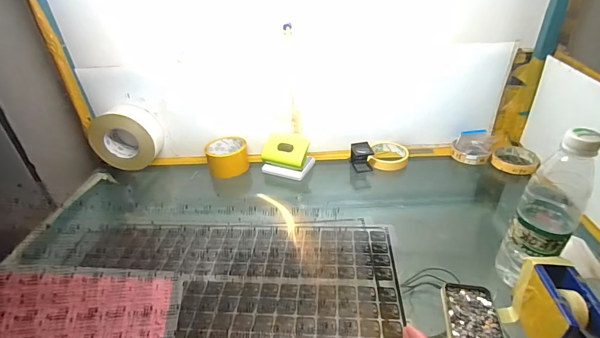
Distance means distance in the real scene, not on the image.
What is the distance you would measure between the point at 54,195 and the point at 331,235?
0.965 meters

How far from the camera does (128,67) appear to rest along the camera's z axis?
2.701ft

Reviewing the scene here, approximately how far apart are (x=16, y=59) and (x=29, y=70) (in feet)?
0.119

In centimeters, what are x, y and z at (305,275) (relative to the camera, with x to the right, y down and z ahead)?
(0.8, 15.8, 49.2)

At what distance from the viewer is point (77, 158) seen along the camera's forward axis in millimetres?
1071

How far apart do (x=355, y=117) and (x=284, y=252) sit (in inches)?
21.98

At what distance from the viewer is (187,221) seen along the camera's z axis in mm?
842

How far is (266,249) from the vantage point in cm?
54.3

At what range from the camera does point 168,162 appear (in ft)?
2.670

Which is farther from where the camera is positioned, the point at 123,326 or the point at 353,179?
the point at 353,179

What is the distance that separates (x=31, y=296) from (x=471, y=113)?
87.5cm

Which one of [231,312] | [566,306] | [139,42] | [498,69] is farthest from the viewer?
[139,42]

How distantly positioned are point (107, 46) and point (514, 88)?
93.9 centimetres

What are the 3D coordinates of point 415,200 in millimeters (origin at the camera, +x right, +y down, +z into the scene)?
(306, 83, 879)

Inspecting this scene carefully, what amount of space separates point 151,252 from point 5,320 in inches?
8.67

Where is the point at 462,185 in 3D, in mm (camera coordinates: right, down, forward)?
(428, 44, 874)

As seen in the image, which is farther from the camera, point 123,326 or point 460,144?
point 460,144

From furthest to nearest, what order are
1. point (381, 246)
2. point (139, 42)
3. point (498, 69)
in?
point (139, 42) → point (498, 69) → point (381, 246)

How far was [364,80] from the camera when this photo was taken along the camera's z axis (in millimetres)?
928

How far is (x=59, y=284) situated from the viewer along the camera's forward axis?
34.8 centimetres

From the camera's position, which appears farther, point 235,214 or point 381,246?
point 235,214

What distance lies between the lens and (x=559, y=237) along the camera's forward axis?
0.394 meters

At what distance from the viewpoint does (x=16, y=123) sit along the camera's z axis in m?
0.873
